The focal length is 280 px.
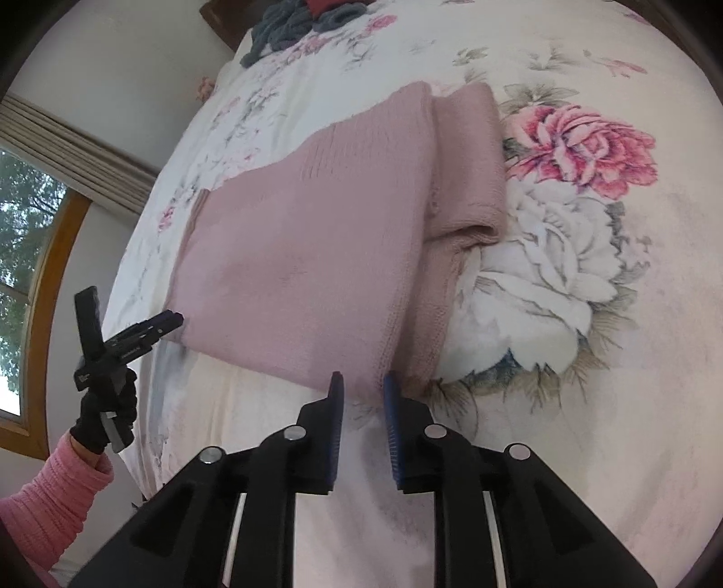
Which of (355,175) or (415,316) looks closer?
(415,316)

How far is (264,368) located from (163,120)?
1.807 m

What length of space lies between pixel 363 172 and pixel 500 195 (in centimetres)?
10.4

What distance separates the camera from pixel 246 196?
0.310 meters

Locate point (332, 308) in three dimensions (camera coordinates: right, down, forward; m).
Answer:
(-0.018, 0.000, 0.174)

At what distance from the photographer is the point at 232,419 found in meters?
0.223

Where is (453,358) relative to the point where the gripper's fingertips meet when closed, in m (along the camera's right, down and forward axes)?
(0.047, -0.010, 0.010)

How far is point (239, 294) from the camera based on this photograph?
0.255m

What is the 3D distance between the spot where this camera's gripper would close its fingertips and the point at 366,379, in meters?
0.020

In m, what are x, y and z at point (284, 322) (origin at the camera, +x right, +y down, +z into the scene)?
(-0.059, 0.011, 0.205)

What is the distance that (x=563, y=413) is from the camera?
98 mm

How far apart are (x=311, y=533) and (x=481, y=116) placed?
32.8 centimetres

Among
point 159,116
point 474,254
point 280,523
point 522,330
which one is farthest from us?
point 159,116

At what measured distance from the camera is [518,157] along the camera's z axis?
153 mm

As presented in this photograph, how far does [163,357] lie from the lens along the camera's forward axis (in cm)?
34.6

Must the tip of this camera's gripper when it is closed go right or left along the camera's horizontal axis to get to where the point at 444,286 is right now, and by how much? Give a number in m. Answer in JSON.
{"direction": "right", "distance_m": 0.046}

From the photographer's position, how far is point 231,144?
48.5 centimetres

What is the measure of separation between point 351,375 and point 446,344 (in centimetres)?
5.6

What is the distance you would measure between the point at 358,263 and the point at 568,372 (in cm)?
13.6

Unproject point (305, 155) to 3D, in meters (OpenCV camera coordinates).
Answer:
(-0.058, -0.156, 0.252)

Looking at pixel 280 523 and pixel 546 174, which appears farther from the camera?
pixel 546 174

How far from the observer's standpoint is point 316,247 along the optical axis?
20.3 cm

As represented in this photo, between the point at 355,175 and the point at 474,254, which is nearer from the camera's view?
the point at 474,254

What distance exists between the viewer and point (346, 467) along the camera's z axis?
0.488 feet

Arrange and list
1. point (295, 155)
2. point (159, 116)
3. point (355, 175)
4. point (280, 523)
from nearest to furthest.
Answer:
point (280, 523) → point (355, 175) → point (295, 155) → point (159, 116)

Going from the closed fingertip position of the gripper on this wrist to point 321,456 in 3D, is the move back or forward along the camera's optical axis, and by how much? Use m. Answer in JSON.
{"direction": "back", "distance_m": 0.056}
